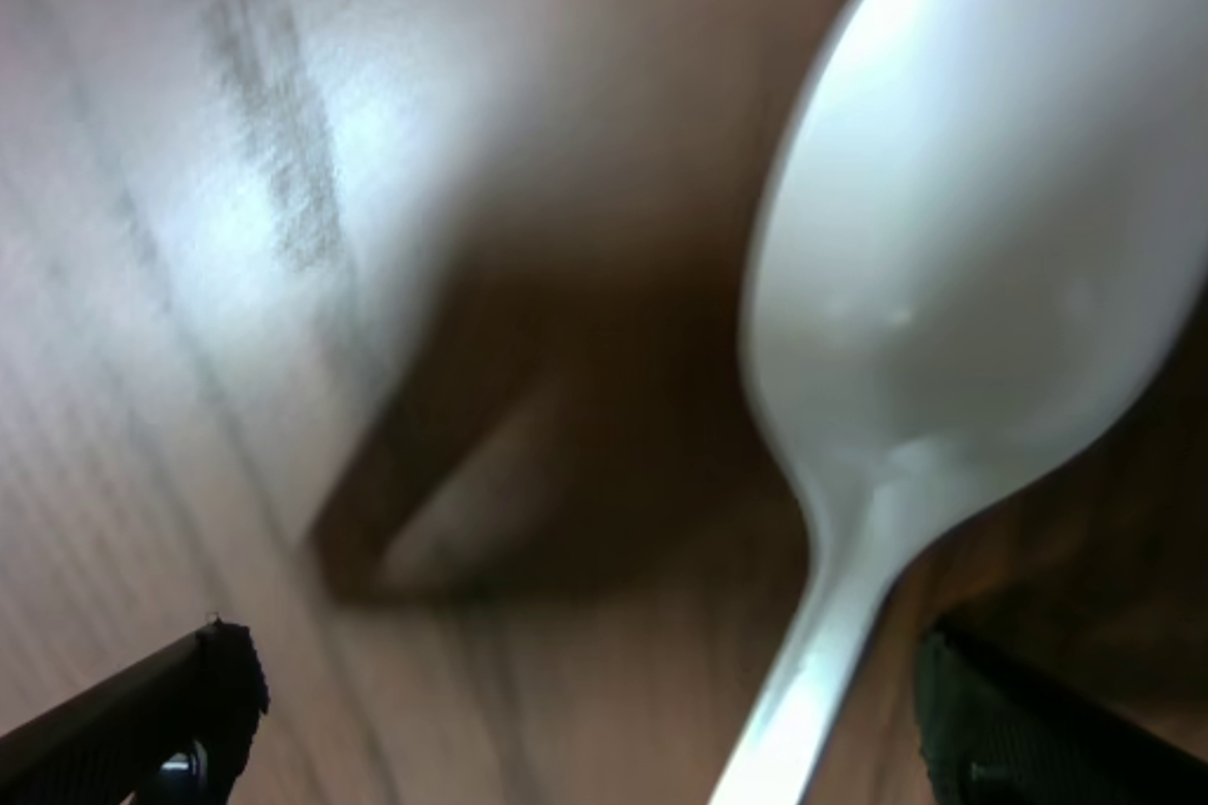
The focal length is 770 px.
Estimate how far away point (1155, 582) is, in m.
0.086
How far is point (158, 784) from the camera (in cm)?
8.1
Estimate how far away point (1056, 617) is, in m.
0.090
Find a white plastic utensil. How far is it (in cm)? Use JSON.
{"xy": [1013, 168], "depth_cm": 6.3}
